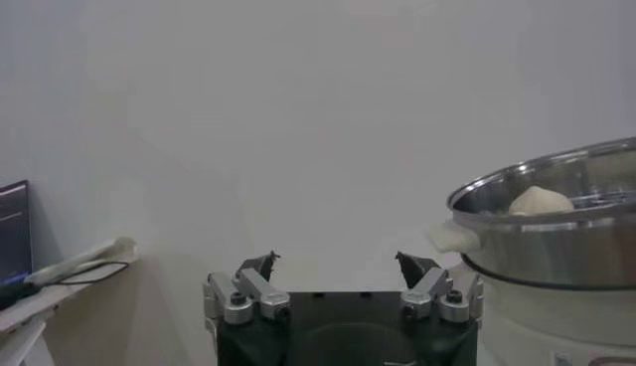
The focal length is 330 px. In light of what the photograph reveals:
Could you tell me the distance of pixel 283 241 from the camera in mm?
693

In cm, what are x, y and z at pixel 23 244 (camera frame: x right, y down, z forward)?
(-68.3, 12.9, 75.2)

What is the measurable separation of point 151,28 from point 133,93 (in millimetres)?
138

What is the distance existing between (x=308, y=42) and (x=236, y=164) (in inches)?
11.19

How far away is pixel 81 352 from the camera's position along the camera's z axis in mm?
748

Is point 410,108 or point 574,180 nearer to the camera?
point 574,180

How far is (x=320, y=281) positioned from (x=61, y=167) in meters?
0.617

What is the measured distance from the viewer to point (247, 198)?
687 millimetres

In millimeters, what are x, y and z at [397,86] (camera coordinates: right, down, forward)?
(156, -202, 646)

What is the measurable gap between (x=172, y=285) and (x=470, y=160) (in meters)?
0.688

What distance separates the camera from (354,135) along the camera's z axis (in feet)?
2.165

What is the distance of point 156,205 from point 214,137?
0.638ft

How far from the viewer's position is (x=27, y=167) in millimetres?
717

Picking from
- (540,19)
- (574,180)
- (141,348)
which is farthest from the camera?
(141,348)

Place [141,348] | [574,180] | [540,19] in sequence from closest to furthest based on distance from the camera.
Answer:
[574,180] → [540,19] → [141,348]

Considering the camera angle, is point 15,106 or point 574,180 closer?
point 574,180

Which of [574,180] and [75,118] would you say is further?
[75,118]

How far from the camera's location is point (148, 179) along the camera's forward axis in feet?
2.282

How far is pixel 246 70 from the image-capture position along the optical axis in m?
0.657

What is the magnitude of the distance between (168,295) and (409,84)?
0.683 meters

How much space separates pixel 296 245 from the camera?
2.272 feet

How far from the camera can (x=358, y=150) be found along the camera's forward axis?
2.176 feet

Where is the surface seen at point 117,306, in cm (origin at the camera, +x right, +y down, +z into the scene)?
(-45.2, 26.7, 73.3)
